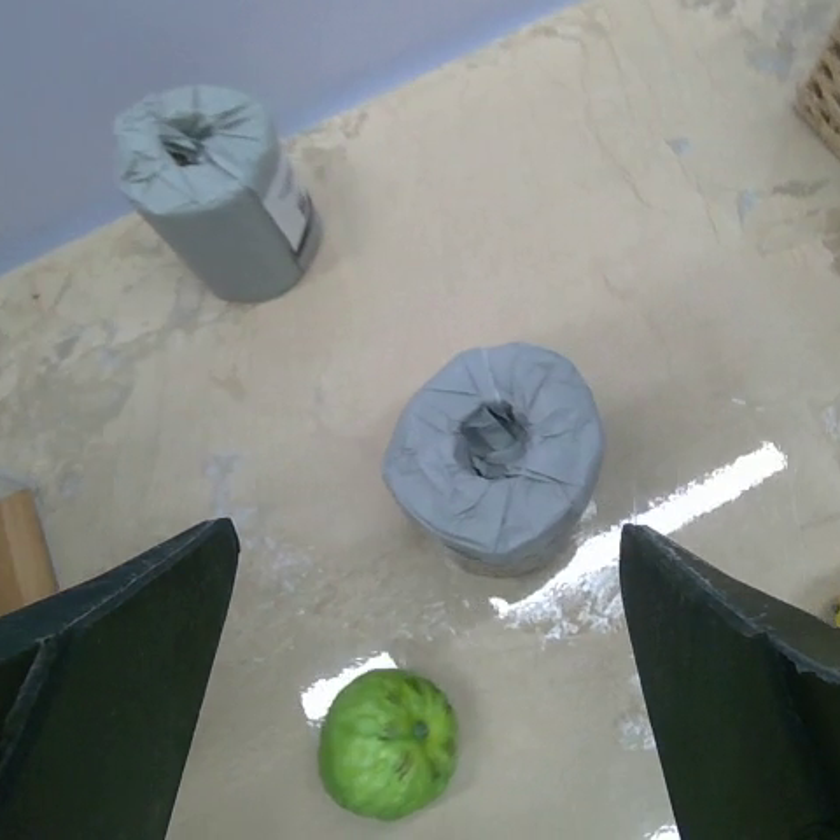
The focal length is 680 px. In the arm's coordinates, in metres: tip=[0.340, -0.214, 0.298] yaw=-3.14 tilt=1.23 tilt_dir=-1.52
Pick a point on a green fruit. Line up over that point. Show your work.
Green fruit: pixel (387, 739)
Going straight down, the gripper lands at: (505, 640)
Gap right in the image ≈ -0.055 m
Gap up in the image ≈ -0.052 m
Image right, in the arm's axes = (cos(yaw), sin(yaw)) = (cos(-3.14), sin(-3.14)) = (-1.000, -0.002)
Image up, in the arm's axes = (-sin(yaw), cos(yaw)) = (0.002, -1.000)
Move = gap right · image right + gap up · image up = -0.055 · (-1.000, -0.002) + (-0.052) · (0.002, -1.000) = (0.055, 0.052) m
Target = tip + move = (0.340, -0.214) + (0.055, 0.052) = (0.395, -0.162) m
Distance to move = √(0.055² + 0.052²) = 0.076 m
Lined up already (within 0.02 m)? 0.076 ≥ 0.02, so no
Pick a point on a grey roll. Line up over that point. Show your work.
Grey roll: pixel (203, 170)
Going straight down, the gripper lands at: (505, 640)
Gap right in the image ≈ -0.172 m
Gap up in the image ≈ 0.265 m
Image right, in the arm's axes = (cos(yaw), sin(yaw)) = (cos(-3.14), sin(-3.14)) = (-1.000, -0.002)
Image up, in the arm's axes = (-sin(yaw), cos(yaw)) = (0.002, -1.000)
Move = gap right · image right + gap up · image up = -0.172 · (-1.000, -0.002) + 0.265 · (0.002, -1.000) = (0.173, -0.265) m
Target = tip + move = (0.340, -0.214) + (0.173, -0.265) = (0.513, -0.479) m
Distance to move = √(0.173² + (-0.265)²) = 0.316 m
Lined up already (within 0.02 m)? 0.316 ≥ 0.02, so no
